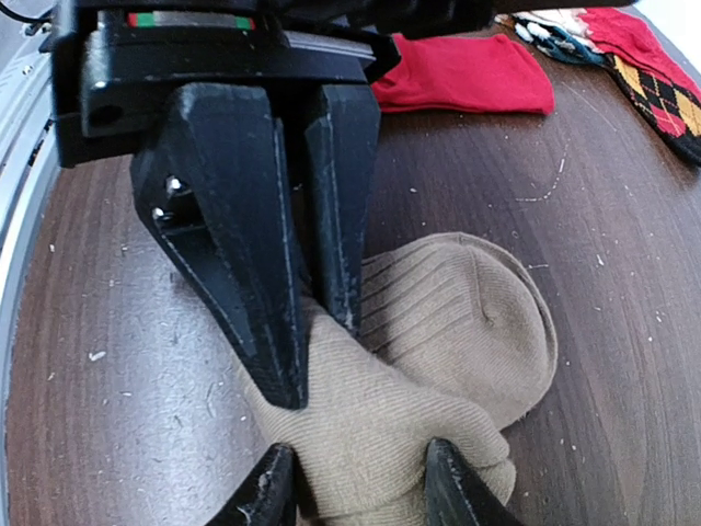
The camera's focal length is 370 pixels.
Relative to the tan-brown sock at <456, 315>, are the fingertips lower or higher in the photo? lower
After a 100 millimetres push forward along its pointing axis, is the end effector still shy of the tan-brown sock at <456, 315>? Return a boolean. false
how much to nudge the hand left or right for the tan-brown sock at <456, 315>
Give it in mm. right by 32 millimetres
